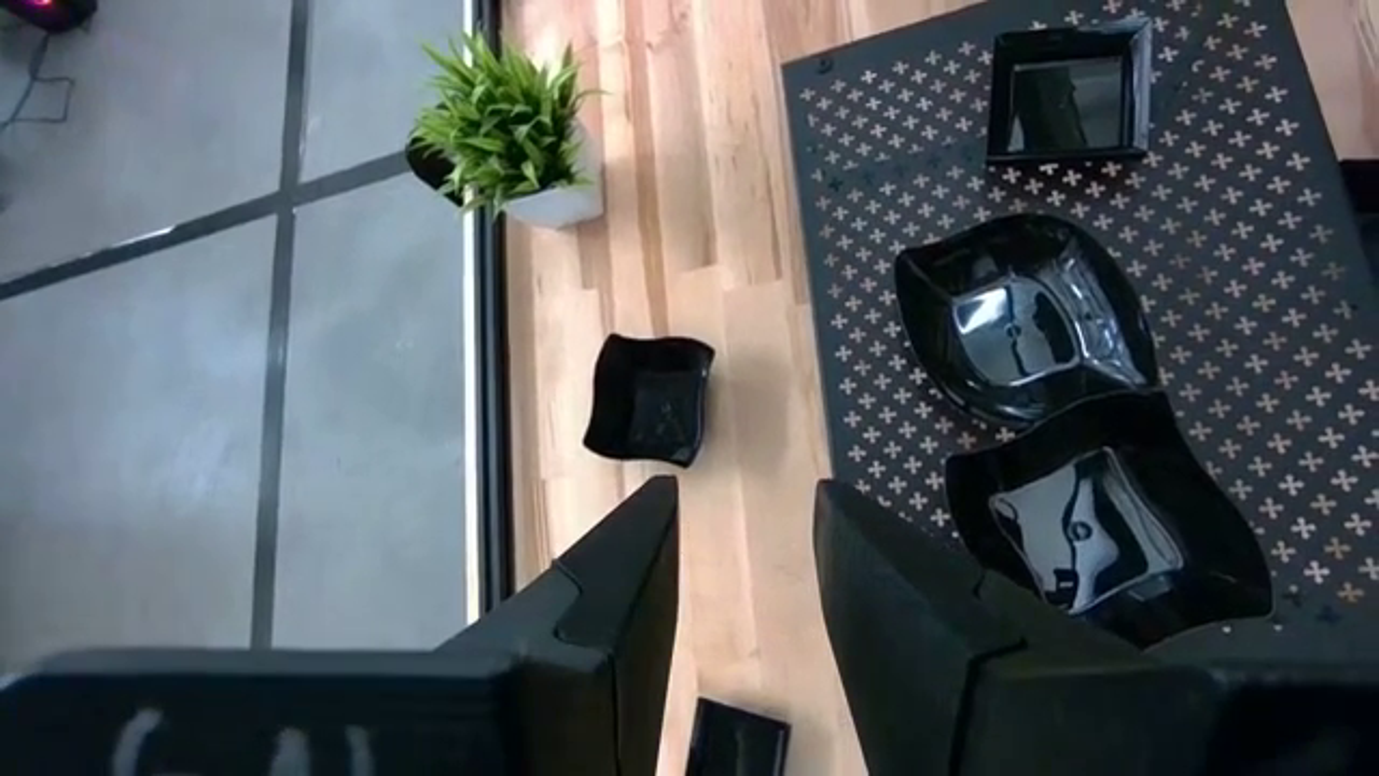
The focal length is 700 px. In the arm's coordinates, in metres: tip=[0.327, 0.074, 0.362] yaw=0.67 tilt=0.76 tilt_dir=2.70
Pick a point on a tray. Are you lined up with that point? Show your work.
Tray: at (1272, 324)
Spot straight below the gripper: (920, 585)
Gap right in the image ≈ 0.148 m
Gap up in the image ≈ 0.098 m
Image right, in the arm's axes = (cos(yaw), sin(yaw)) = (cos(0.67), sin(0.67)) = (0.784, 0.621)
Image up, in the arm's axes = (-sin(yaw), cos(yaw)) = (-0.621, 0.784)
Move = gap right × image right + gap up × image up = 0.148 × (0.784, 0.621) + 0.098 × (-0.621, 0.784) = (0.055, 0.169) m
Target = tip + move = (0.327, 0.074) + (0.055, 0.169) = (0.382, 0.243) m
Length of the move = √(0.055² + 0.169²) = 0.178 m
Lined up (within 0.02 m)? 0.178 ≥ 0.02, so no
